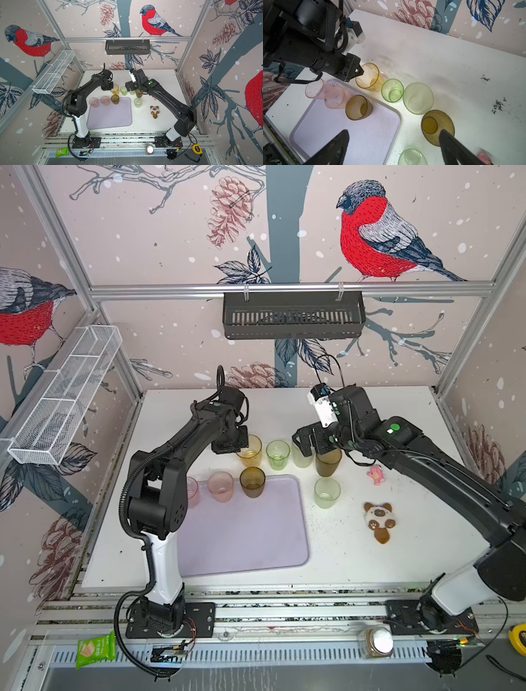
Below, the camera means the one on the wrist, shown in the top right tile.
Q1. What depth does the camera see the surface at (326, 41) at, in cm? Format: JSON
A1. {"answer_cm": 15.5}

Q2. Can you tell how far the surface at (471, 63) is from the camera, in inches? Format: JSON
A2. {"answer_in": 14.4}

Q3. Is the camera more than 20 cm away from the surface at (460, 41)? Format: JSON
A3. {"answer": true}

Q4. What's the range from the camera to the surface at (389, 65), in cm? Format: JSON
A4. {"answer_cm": 41.9}

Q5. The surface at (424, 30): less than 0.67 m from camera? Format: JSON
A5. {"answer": true}

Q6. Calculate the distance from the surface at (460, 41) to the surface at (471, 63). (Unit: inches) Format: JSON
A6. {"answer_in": 4.2}

